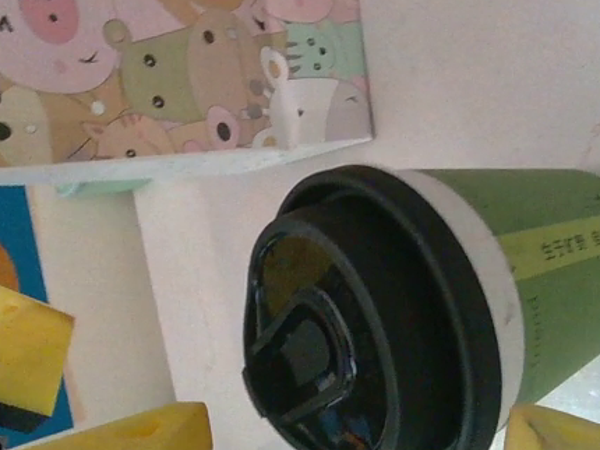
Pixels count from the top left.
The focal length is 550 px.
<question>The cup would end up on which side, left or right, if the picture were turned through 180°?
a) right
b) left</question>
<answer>b)</answer>
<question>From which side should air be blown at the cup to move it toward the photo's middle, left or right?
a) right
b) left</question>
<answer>a)</answer>
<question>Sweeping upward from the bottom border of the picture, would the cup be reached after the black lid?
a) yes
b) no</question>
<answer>a)</answer>
